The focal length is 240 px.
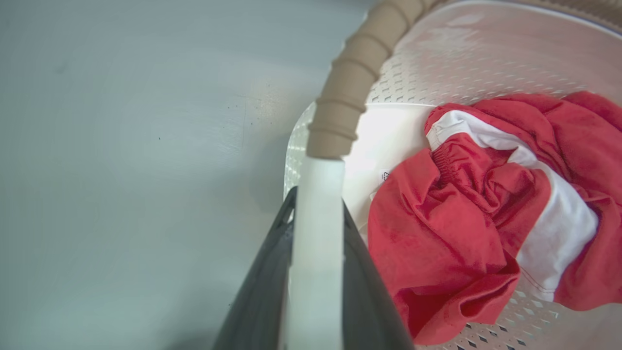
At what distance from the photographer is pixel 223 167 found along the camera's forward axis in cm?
24.3

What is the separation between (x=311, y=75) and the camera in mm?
247

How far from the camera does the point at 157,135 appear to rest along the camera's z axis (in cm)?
22.5

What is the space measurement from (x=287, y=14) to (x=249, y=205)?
202 millimetres

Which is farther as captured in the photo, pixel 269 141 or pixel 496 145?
pixel 269 141

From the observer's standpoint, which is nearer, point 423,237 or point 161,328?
point 423,237

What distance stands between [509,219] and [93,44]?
0.370 m

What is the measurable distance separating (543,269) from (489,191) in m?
0.068

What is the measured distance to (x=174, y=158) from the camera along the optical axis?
0.761ft

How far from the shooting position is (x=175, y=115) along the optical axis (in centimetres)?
22.7

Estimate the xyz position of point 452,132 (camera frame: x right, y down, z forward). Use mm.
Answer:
(105, -39, 174)

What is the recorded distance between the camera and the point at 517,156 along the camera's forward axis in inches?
6.54

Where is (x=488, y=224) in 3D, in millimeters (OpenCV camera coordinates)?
(125, 28, 164)

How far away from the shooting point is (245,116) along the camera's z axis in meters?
0.241

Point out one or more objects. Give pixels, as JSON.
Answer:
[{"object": "laundry basket", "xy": [462, 62]}]

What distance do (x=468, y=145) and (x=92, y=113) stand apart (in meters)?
0.318

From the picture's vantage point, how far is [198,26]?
0.223 m
